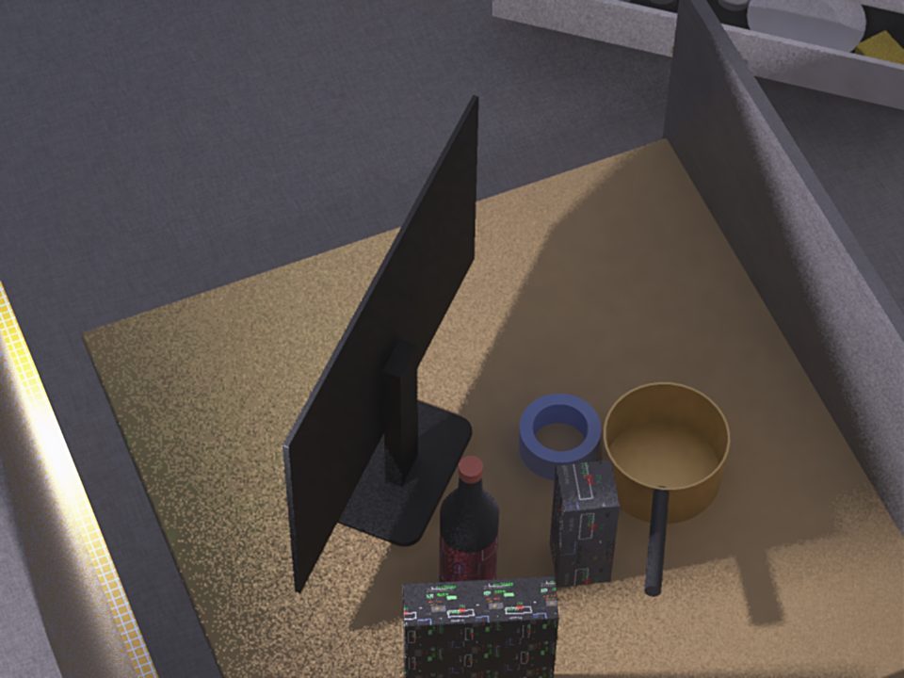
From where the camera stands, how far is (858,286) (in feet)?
11.179

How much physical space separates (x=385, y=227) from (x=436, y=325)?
131.8 centimetres

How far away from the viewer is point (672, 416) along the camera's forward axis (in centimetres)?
362.9

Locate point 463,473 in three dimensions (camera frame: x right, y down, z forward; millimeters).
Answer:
(15, 166, 3247)

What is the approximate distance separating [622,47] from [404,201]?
1.856 ft

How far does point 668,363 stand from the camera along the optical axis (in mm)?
3702

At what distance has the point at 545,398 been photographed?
361.0 cm

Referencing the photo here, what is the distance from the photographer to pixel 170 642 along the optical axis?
437.9 centimetres

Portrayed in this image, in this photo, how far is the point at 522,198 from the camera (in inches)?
152.08

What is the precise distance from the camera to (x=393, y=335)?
335.2 cm

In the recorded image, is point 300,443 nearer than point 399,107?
Yes

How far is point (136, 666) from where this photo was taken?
2.765 metres

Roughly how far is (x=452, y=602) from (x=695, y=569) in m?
0.462

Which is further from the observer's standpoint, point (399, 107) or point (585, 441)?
point (399, 107)

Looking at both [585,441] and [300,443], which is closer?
[300,443]

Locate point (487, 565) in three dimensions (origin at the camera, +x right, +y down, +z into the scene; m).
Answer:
(0.046, 0.293, 3.402)

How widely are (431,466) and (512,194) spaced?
0.489 metres
